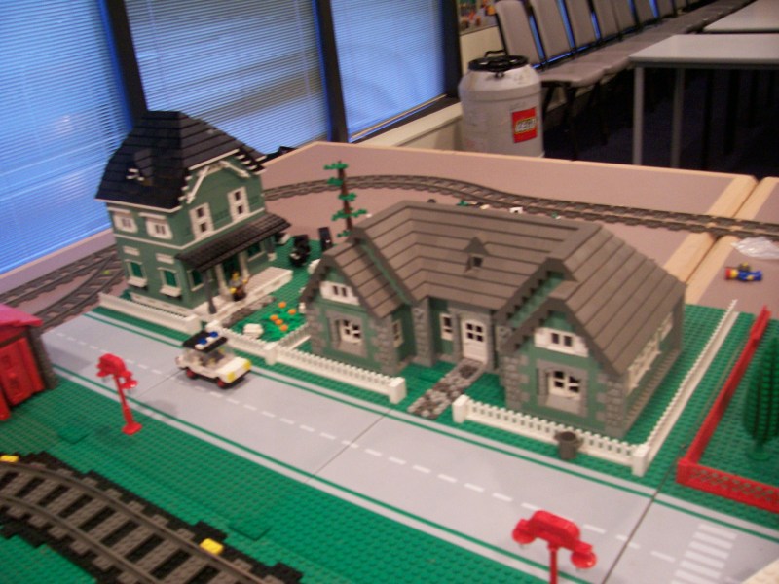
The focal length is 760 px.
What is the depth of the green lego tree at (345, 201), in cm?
104.5
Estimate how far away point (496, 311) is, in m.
0.722
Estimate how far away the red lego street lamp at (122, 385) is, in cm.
74.2
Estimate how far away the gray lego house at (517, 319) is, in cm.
79.4
